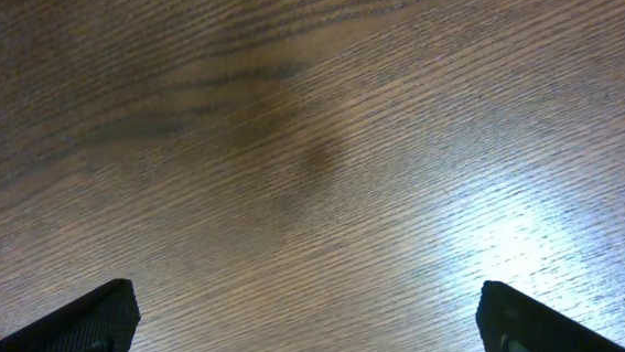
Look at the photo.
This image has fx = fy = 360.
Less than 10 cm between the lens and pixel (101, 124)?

no

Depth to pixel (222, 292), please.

16.2 cm

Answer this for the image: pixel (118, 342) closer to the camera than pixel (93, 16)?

yes

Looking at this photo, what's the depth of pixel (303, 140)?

14.7 cm

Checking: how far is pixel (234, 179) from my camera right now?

15.1 cm

